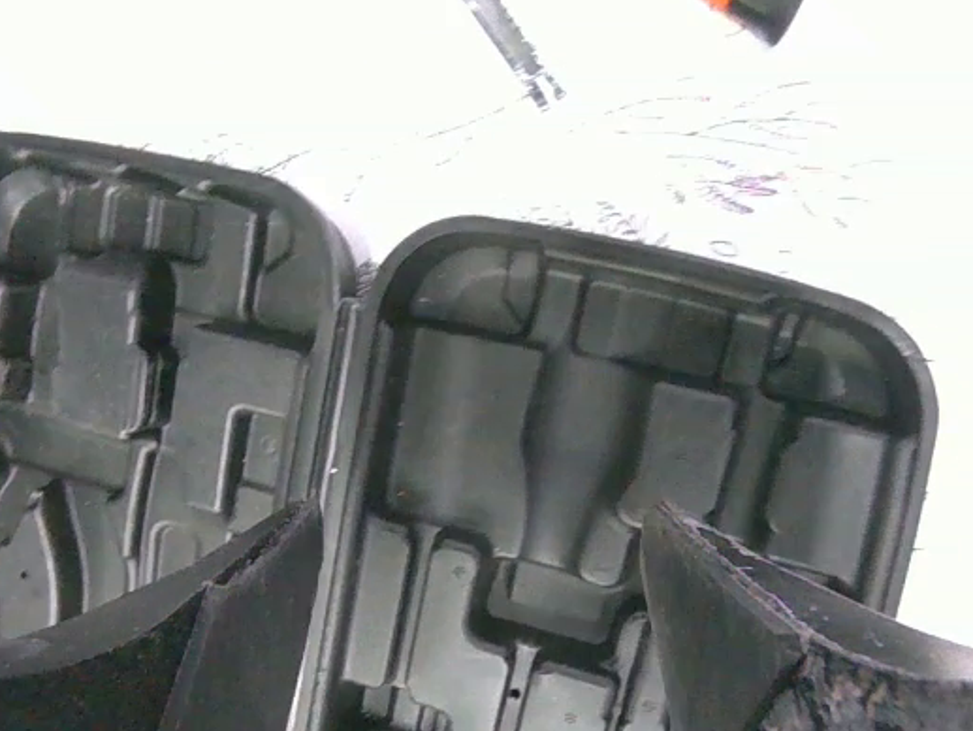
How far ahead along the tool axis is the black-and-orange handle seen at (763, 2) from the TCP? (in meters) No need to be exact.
about 0.12 m
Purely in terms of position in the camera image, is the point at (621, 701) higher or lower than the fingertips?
lower
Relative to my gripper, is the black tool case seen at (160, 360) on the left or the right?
left
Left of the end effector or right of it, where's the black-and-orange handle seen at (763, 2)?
right
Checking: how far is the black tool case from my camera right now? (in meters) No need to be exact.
about 0.22 m
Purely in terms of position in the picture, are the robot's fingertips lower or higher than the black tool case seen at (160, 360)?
lower
